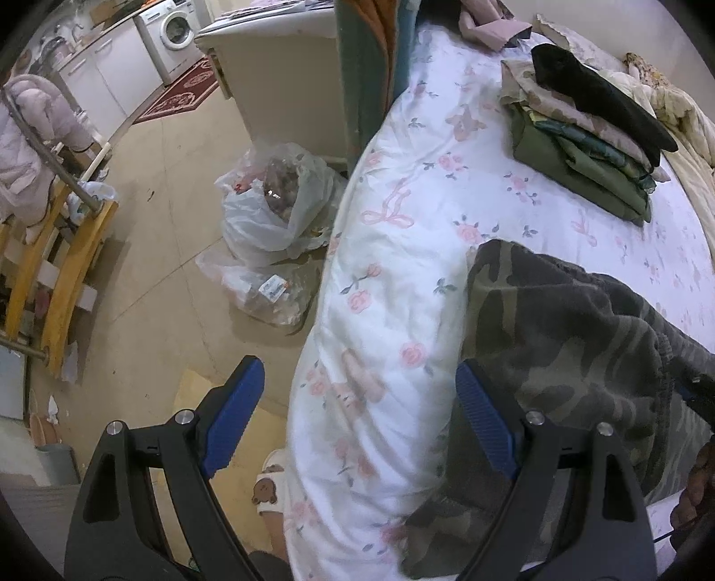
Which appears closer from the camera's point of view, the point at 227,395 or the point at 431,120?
the point at 227,395

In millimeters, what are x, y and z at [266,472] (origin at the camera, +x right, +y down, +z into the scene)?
(-167, 337, 399)

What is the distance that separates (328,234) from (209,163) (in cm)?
69.3

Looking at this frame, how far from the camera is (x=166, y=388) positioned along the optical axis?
61.9 centimetres

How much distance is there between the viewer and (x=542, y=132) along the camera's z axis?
25.3 cm

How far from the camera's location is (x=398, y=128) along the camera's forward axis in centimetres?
27.3

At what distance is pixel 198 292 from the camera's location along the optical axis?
0.717 metres

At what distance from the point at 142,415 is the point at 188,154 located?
106.5 centimetres

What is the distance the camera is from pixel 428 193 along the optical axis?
0.252 m

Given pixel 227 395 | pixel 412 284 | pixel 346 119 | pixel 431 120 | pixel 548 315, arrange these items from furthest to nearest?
pixel 346 119 → pixel 431 120 → pixel 412 284 → pixel 548 315 → pixel 227 395

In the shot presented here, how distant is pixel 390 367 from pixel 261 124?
0.681m

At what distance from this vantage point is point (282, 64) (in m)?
0.397

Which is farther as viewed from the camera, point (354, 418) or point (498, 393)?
point (354, 418)

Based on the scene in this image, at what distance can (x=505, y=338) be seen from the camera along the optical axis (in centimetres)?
16.8

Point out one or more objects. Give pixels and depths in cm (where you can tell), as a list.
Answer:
- floral bed sheet (425, 178): 25.8 cm
- pants (558, 330): 15.8 cm
- wooden rack (67, 267)

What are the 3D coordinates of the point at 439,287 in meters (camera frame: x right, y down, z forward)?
(0.065, 0.000, 0.215)

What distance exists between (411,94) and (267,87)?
0.386 metres

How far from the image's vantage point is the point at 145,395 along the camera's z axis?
611mm
